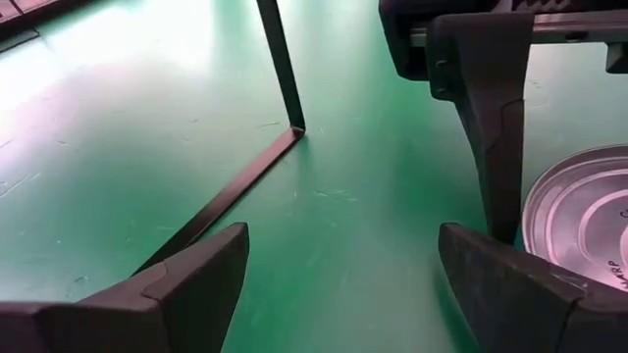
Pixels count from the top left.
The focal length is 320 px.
Q: How much should the claw move across and up or down to aim at the thin dark bar at [295, 117]? Give it in mm.
A: Adjust 22 mm left and 27 mm up.
Q: To point the jaws dead-on at the silver tin at [574, 219], how much should they move horizontally and vertically in the end effector's frame? Give it in mm.
A: Needs 81 mm right and 5 mm up to point at the silver tin at [574, 219].
Q: How much more must the gripper move forward for its fingers to be level with the thin dark bar at [295, 117]? Give it in mm.
A: 85 mm in the pointing direction.
Q: Estimate depth: the silver tin at [574, 219]. Give it in mm.
A: Around 111 mm.
